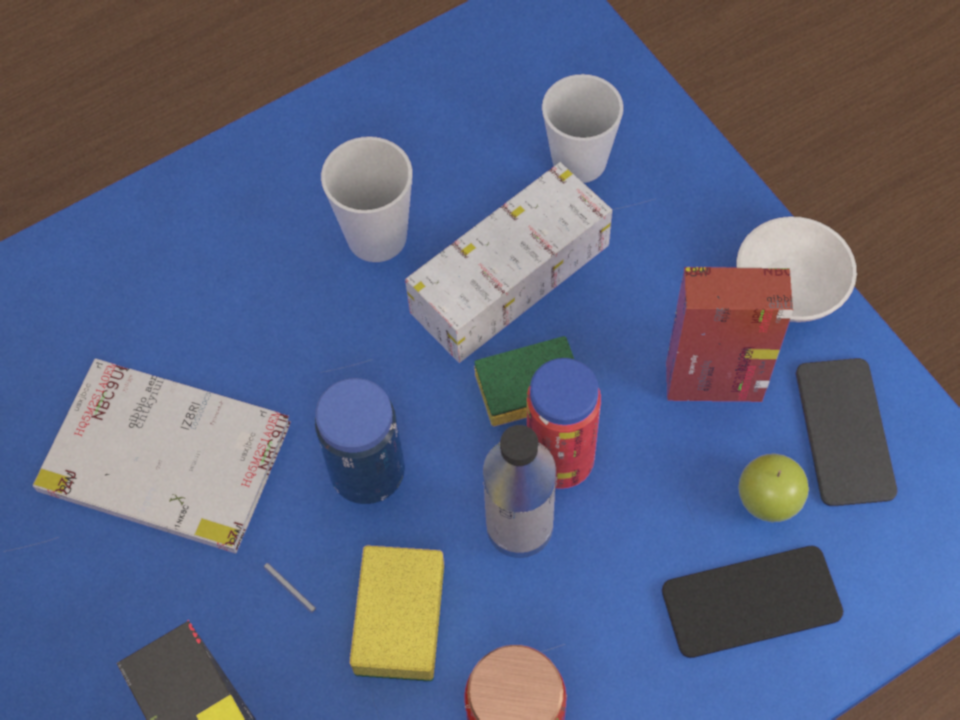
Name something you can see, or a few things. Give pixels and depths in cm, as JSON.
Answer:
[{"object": "book", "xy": [163, 455], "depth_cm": 136.7}, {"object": "jar", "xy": [360, 440], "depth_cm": 124.1}]

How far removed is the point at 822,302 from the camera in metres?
1.426

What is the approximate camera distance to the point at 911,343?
7.192 ft

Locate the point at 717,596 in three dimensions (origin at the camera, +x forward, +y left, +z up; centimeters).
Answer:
(130.0, -20.6, -20.5)

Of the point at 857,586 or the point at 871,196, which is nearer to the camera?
the point at 857,586

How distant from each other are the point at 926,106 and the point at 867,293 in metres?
0.362

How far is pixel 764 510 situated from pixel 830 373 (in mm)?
169

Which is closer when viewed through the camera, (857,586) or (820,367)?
(857,586)

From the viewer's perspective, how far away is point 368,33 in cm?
247.3

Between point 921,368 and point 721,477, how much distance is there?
22.2cm

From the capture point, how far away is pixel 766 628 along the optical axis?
1286 mm

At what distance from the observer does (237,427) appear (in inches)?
54.23

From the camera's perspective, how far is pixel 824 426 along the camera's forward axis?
4.492 feet

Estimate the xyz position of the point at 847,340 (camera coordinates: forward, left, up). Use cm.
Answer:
(141.7, -34.7, 1.8)

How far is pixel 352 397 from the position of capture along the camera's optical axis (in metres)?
1.259

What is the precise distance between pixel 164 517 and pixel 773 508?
537mm

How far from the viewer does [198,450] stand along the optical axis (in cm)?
136.8

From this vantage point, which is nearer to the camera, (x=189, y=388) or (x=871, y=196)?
(x=189, y=388)
